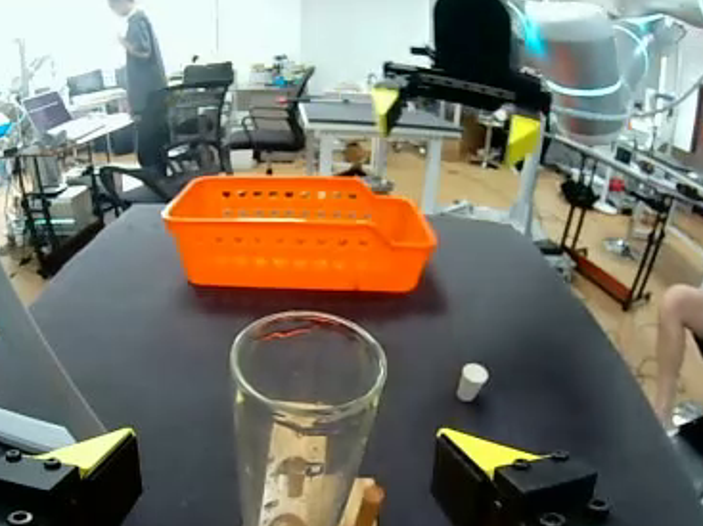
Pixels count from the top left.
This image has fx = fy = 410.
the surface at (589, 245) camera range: 2.78m.
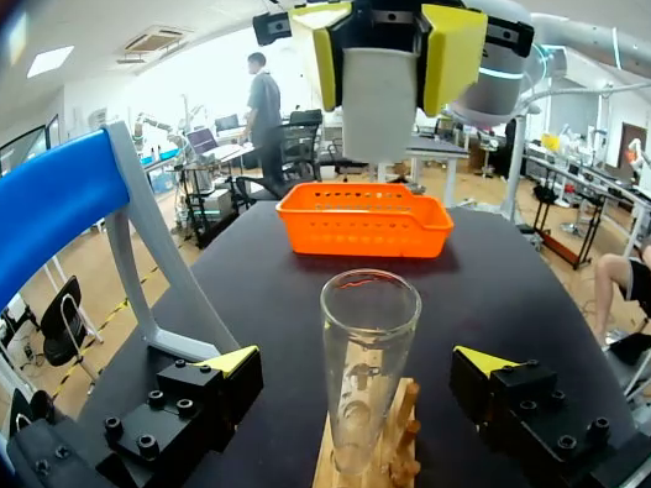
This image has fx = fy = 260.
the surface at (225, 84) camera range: 4.74m.
